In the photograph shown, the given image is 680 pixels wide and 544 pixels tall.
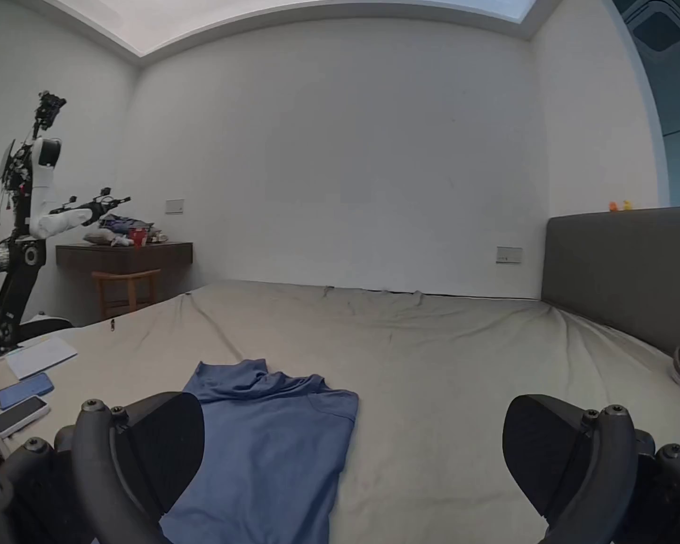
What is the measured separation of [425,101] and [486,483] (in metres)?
1.709

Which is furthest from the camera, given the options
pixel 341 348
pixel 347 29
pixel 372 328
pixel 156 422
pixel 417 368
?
pixel 347 29

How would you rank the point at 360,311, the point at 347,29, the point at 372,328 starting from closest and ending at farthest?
the point at 372,328
the point at 360,311
the point at 347,29

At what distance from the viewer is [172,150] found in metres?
1.580

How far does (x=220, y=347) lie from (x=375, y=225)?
1057 millimetres

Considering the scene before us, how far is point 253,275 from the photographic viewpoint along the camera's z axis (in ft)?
5.272

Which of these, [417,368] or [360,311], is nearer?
[417,368]

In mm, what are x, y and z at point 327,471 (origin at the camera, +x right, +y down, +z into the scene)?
(-20, 270, 300)

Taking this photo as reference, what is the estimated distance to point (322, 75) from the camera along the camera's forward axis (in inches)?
54.80

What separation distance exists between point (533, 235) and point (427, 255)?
686mm

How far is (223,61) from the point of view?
1.460 m

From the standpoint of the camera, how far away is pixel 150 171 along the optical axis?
5.325ft

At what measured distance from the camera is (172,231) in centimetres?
165.3

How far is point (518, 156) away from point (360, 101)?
3.313 ft

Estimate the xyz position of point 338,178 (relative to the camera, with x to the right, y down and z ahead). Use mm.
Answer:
(-10, -531, 1461)

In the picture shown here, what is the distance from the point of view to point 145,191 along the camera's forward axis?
165.0 centimetres

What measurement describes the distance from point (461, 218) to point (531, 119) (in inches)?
33.51

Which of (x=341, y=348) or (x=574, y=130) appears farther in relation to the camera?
(x=574, y=130)

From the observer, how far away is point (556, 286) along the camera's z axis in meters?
1.163

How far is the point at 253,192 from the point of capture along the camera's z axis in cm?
153.9

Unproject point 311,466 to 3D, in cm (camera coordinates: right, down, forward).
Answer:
(-4.2, 26.8, 30.7)

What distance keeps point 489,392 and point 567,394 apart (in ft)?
0.635

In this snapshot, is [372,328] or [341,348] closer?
[341,348]
